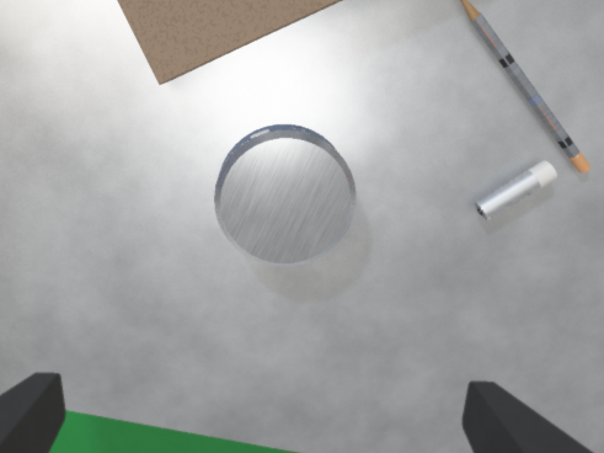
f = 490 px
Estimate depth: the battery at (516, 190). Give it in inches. I'd say 12.7in.
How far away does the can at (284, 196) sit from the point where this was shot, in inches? It's about 11.3in away.
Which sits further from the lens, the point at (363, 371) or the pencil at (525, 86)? The point at (363, 371), I'd say.
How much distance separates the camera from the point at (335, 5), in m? Looks like 0.288m.
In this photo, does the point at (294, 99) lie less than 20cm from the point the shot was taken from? No.
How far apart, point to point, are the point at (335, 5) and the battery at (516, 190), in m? Around 0.161m.
